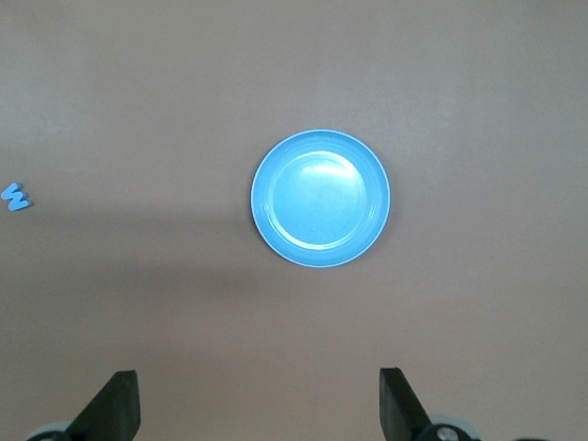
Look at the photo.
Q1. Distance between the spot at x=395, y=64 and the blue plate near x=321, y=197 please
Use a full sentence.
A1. In the real scene, the spot at x=395, y=64 and the blue plate near x=321, y=197 are separated by 21.6 centimetres, point to point.

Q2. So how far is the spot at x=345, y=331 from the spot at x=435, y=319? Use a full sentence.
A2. As the crow flies, the spot at x=345, y=331 to the spot at x=435, y=319 is 13.9 centimetres.

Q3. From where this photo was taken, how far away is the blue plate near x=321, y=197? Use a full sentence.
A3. Looking through the camera, the blue plate near x=321, y=197 is about 60.4 centimetres away.

